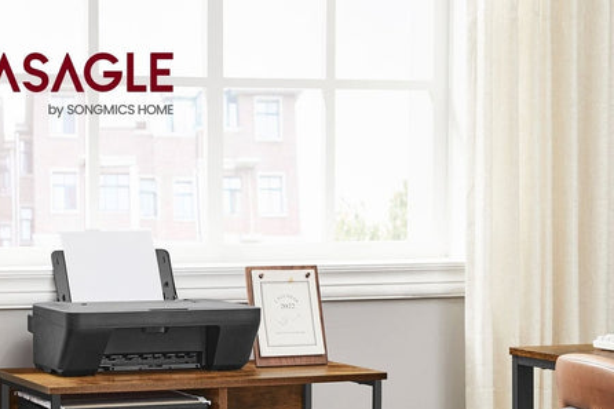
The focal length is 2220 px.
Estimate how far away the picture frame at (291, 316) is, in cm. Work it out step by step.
Edges: (286, 265), (286, 366)
True size: about 23.6 cm
Size in pixels = 366 - 265 = 101 px
Distance = focal length * true size / size in pixels = 2220 * 23.6 / 101 = 518.7 cm
